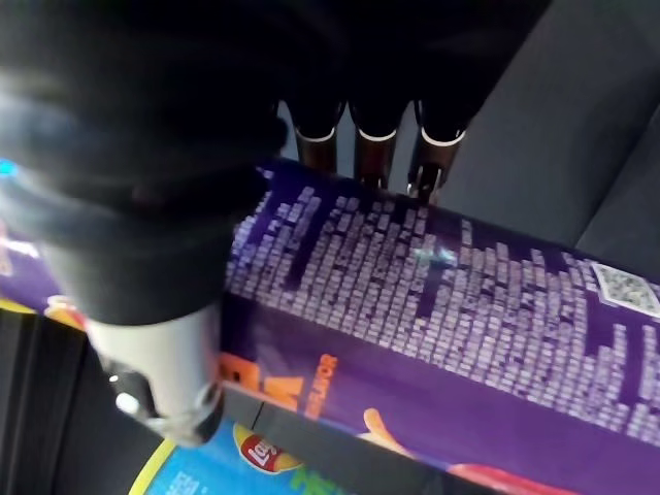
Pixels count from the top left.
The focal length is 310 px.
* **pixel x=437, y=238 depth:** 10 centimeters
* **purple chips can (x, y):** x=464, y=309
